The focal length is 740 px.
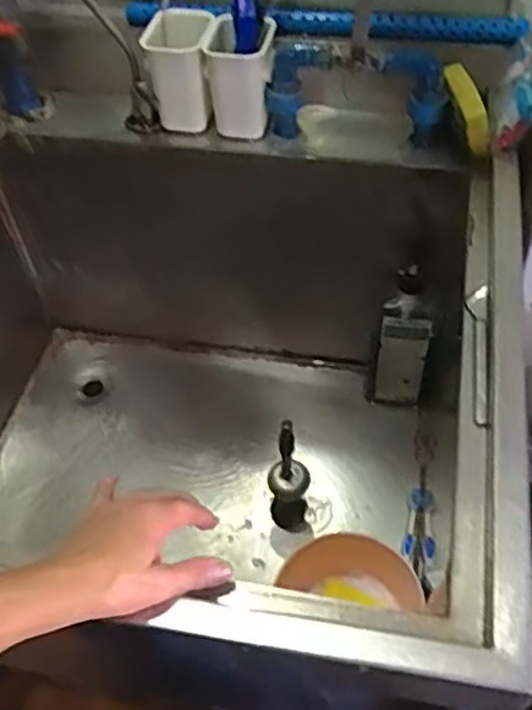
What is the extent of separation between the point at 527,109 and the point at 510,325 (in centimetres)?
27.8

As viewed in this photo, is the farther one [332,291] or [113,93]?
[332,291]

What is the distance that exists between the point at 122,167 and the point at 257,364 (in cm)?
39.7

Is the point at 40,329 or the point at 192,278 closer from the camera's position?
the point at 192,278

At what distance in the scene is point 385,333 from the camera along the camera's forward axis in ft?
3.27

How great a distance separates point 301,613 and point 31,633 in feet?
0.58

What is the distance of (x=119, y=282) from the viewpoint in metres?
1.19

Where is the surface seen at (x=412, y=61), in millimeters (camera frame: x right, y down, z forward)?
(162, -323, 810)

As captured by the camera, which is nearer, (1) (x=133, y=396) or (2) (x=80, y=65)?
(2) (x=80, y=65)

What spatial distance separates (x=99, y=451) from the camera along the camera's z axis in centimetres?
113.3

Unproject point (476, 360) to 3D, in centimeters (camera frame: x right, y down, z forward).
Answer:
(18.9, 0.5, 66.4)

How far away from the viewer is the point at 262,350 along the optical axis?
1.22 metres

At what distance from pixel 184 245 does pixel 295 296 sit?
18.5 cm

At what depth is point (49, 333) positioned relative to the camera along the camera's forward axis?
129.1 cm

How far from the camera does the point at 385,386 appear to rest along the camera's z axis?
109.4 centimetres

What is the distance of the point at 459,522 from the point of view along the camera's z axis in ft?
1.88

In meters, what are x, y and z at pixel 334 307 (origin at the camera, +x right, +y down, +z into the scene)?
(0.105, -0.072, 1.132)

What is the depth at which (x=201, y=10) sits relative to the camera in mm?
894

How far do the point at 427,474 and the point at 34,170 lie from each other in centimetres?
67.9

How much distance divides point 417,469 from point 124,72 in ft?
2.18

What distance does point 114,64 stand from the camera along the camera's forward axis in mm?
939

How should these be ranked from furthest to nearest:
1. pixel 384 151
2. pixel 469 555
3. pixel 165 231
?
pixel 165 231, pixel 384 151, pixel 469 555

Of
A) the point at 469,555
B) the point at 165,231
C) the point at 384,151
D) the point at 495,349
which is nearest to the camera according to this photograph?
the point at 469,555
